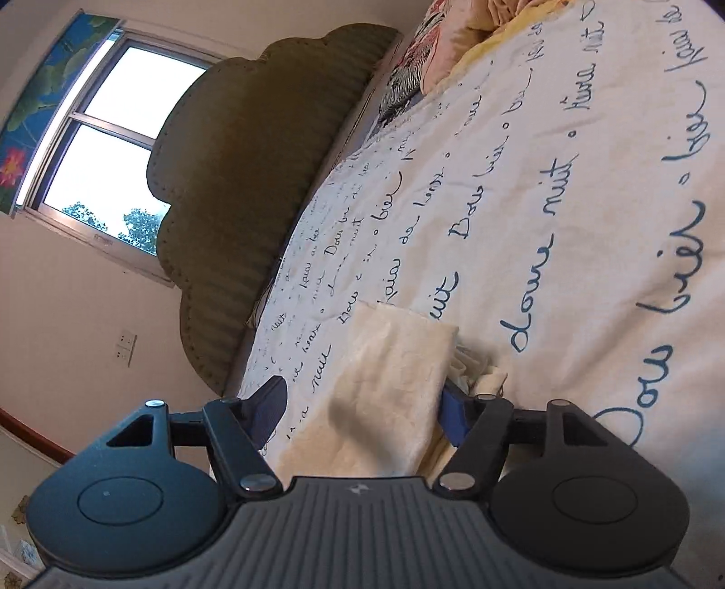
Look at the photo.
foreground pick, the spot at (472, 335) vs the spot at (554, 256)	the spot at (554, 256)
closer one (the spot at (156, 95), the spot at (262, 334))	the spot at (262, 334)
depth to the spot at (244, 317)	145.1 centimetres
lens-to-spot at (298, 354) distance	38.3 centimetres
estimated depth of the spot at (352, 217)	39.8 centimetres
